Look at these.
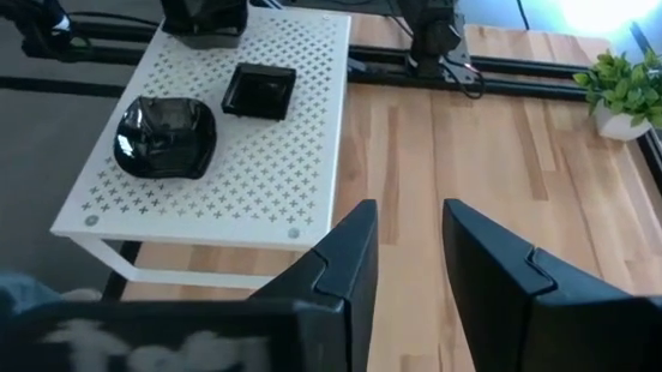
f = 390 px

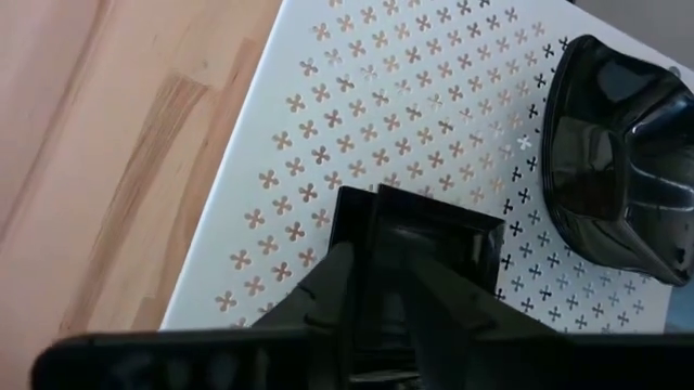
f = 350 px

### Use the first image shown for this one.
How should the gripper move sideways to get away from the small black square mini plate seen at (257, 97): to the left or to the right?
right

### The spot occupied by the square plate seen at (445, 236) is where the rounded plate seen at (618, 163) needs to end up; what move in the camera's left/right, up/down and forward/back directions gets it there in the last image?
left by 0.073 metres, down by 0.028 metres and back by 0.011 metres

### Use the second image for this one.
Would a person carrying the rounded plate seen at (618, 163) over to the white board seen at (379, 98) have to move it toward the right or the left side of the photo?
left

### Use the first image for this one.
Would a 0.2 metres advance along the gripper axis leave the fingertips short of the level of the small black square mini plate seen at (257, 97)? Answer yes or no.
yes

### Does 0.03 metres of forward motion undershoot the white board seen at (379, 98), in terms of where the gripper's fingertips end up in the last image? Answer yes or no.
yes

